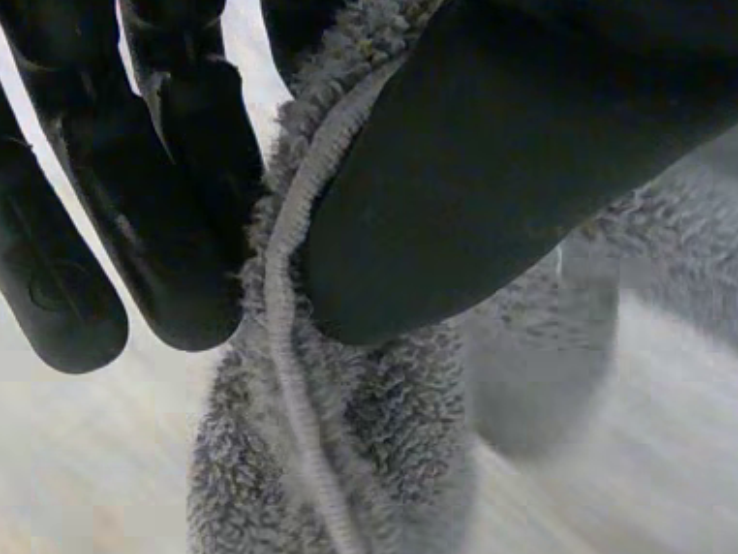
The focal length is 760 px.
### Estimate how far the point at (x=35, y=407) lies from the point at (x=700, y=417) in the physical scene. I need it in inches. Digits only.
21.6

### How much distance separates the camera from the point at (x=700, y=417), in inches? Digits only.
26.0

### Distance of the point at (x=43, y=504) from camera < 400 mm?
No

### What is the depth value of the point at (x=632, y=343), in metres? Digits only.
0.675

